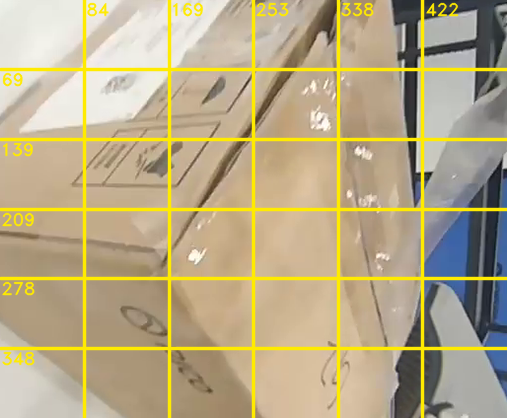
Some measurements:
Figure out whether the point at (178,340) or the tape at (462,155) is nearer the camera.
the point at (178,340)
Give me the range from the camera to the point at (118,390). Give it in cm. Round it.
25 centimetres
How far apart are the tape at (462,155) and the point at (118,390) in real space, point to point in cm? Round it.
22 centimetres
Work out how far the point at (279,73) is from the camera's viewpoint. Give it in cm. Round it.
18 centimetres
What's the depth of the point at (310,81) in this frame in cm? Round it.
19 centimetres
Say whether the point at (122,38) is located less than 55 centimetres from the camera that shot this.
yes
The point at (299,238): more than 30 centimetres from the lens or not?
no
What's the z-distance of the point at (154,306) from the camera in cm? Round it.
15 centimetres
